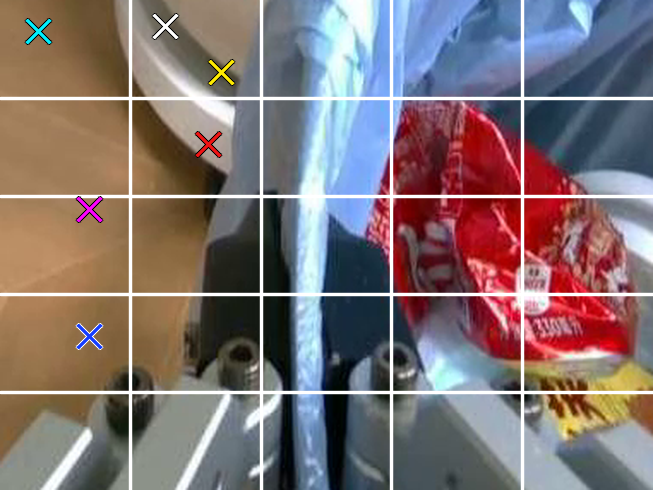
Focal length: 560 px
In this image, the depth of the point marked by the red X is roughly 43cm.
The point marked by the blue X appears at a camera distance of 42cm.
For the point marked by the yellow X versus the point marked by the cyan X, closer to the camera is the point marked by the yellow X.
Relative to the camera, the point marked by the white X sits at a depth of 43cm.
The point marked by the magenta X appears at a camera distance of 47cm.
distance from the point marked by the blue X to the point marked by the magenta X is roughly 9cm
